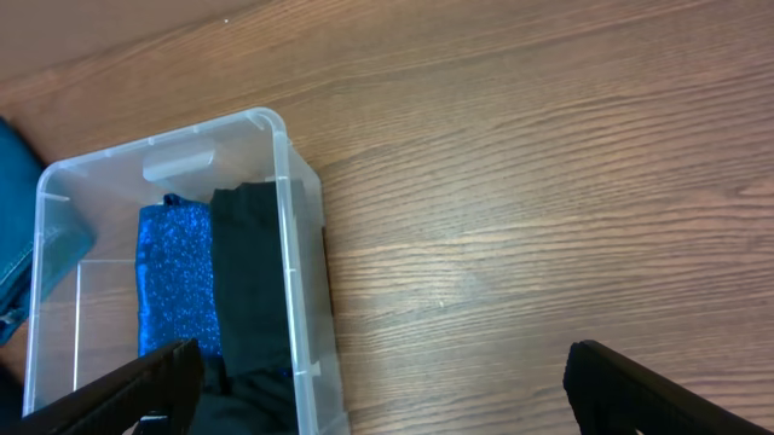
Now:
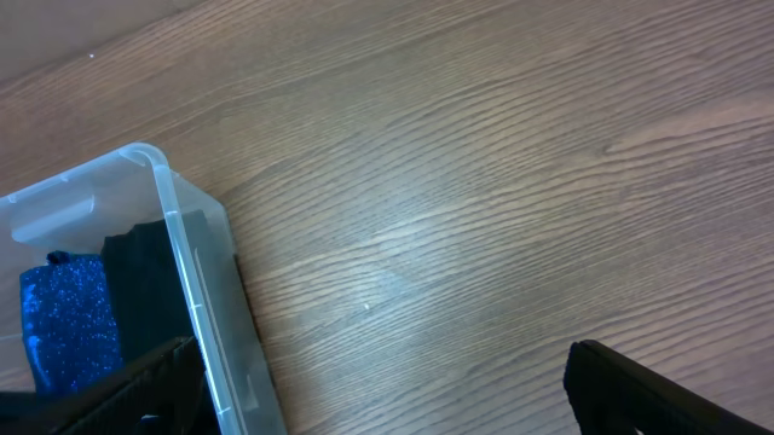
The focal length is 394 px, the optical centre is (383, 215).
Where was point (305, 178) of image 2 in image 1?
[402, 166]
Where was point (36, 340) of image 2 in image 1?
[145, 268]
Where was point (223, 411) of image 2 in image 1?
[299, 373]
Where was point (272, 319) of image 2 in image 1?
[347, 296]
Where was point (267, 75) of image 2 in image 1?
[383, 59]
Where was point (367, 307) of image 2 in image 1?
[441, 304]
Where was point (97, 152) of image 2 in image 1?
[216, 110]
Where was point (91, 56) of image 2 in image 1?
[225, 21]
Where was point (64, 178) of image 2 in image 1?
[195, 129]
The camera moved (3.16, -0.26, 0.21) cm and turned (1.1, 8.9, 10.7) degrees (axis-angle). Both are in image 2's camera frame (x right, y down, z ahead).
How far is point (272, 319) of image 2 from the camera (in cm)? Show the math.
Same point in image 1: (347, 296)
Lens distortion: small
Corrected for the turn = (347, 296) rotated by (-1.1, -8.9, -10.7) degrees = (301, 317)
Parallax in x = 301 - 272 = 29 px
Pixels from centre = 301 - 383 = -82 px
Depth = (focal length * move right - pixels from centre * move ahead) / parallax = (394 * 3.16 - (-82) * 0.21) / 29 = (1245.04 - (-17.22)) / 29 = 1262.26 / 29 = 43.5 cm
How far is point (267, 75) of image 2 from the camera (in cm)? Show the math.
Same point in image 1: (383, 59)
Lens distortion: small
Corrected for the turn = (383, 59) rotated by (-1.1, -8.9, -10.7) degrees = (293, 73)
Parallax in x = 293 - 267 = 26 px
Pixels from centre = 293 - 383 = -90 px
Depth = (focal length * move right - pixels from centre * move ahead) / parallax = (394 * 3.16 - (-90) * 0.21) / 26 = (1245.04 - (-18.9)) / 26 = 1263.94 / 26 = 48.6 cm
